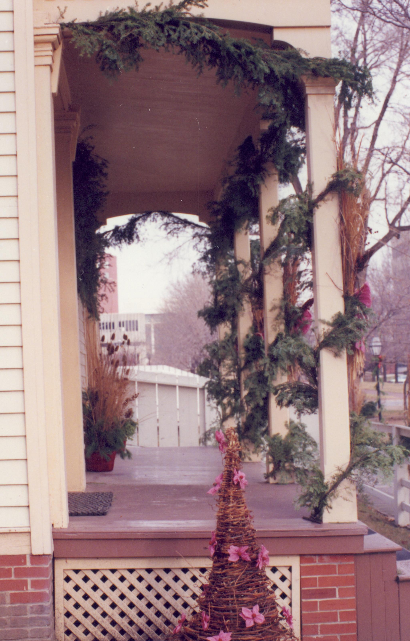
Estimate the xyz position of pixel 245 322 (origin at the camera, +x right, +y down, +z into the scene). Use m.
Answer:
(0.34, 0.01, 4.99)

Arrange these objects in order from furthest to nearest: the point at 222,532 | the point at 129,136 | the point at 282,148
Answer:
the point at 129,136 > the point at 282,148 > the point at 222,532

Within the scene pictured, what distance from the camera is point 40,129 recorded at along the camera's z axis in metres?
2.88

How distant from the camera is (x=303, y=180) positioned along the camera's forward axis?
9980 millimetres

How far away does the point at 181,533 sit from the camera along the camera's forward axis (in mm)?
2949

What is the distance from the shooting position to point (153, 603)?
2994 mm

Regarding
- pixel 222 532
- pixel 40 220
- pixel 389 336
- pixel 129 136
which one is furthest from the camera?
pixel 389 336

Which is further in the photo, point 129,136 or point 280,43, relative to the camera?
point 129,136

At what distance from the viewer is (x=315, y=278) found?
3095 millimetres

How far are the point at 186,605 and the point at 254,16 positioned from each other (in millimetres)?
3057

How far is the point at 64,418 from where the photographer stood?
417cm

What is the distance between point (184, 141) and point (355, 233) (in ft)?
8.32

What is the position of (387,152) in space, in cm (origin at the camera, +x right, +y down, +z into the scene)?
(333, -306, 1075)

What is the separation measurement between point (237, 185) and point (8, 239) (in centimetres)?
210

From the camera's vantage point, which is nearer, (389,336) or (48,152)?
(48,152)

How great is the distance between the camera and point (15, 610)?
2.75 meters

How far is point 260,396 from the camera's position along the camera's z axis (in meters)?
4.31

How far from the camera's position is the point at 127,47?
2915mm

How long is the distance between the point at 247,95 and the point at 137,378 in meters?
4.92

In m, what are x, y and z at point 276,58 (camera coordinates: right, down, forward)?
(0.37, -1.33, 3.00)

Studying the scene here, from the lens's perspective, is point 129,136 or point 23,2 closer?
point 23,2

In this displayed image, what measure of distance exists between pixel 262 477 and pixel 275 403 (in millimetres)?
918

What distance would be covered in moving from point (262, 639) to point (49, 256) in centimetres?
194
